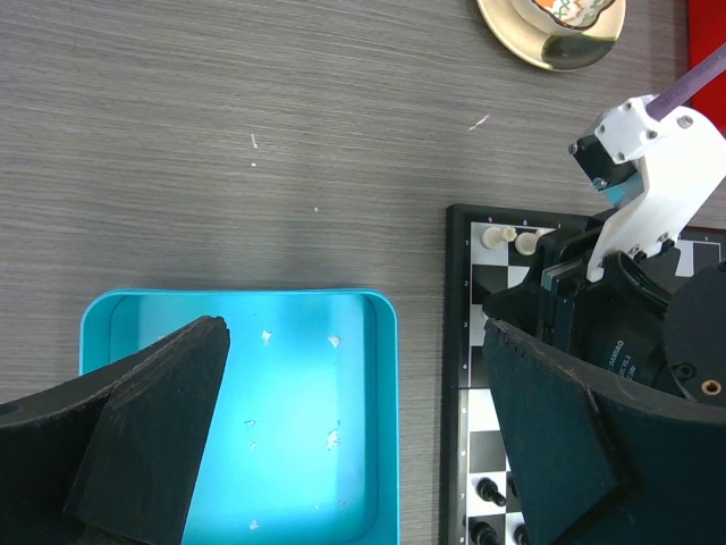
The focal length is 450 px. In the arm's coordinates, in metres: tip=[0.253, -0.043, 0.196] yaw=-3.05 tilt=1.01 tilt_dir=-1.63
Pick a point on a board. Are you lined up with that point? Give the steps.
Board: pixel (480, 271)
Going straight down, the gripper lands at: (298, 326)
Gap right in the image ≈ 0.137 m
Gap up in the image ≈ 0.043 m
Image right, in the arm's axes = (cos(yaw), sin(yaw)) = (cos(-3.05), sin(-3.05)) = (-0.996, -0.091)
Image up, in the arm's axes = (-sin(yaw), cos(yaw)) = (0.091, -0.996)
Move = gap right · image right + gap up · image up = 0.137 · (-0.996, -0.091) + 0.043 · (0.091, -0.996) = (-0.133, -0.055) m
Target = tip + move = (0.253, -0.043) + (-0.133, -0.055) = (0.120, -0.098) m
Distance to move = √((-0.133)² + (-0.055)²) = 0.144 m
Lined up (within 0.02 m)? 0.144 ≥ 0.02, so no
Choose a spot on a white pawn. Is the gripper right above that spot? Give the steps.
White pawn: pixel (495, 237)
Going straight down, the gripper lands at: (298, 326)
Gap right in the image ≈ 0.149 m
Gap up in the image ≈ 0.070 m
Image right, in the arm's axes = (cos(yaw), sin(yaw)) = (cos(-3.05), sin(-3.05)) = (-0.996, -0.091)
Image up, in the arm's axes = (-sin(yaw), cos(yaw)) = (0.091, -0.996)
Move = gap right · image right + gap up · image up = 0.149 · (-0.996, -0.091) + 0.070 · (0.091, -0.996) = (-0.142, -0.083) m
Target = tip + move = (0.253, -0.043) + (-0.142, -0.083) = (0.111, -0.126) m
Distance to move = √((-0.142)² + (-0.083)²) = 0.164 m
Lined up (within 0.02 m)? 0.164 ≥ 0.02, so no
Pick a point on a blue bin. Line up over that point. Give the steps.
Blue bin: pixel (298, 468)
Going straight down, the gripper lands at: (298, 326)
Gap right in the image ≈ 0.003 m
Gap up in the image ≈ -0.102 m
Image right, in the arm's axes = (cos(yaw), sin(yaw)) = (cos(-3.05), sin(-3.05)) = (-0.996, -0.091)
Image up, in the arm's axes = (-sin(yaw), cos(yaw)) = (0.091, -0.996)
Move = gap right · image right + gap up · image up = 0.003 · (-0.996, -0.091) + (-0.102) · (0.091, -0.996) = (-0.012, 0.101) m
Target = tip + move = (0.253, -0.043) + (-0.012, 0.101) = (0.241, 0.058) m
Distance to move = √((-0.012)² + 0.101²) = 0.102 m
Already lined up (within 0.02 m)? 0.102 ≥ 0.02, so no
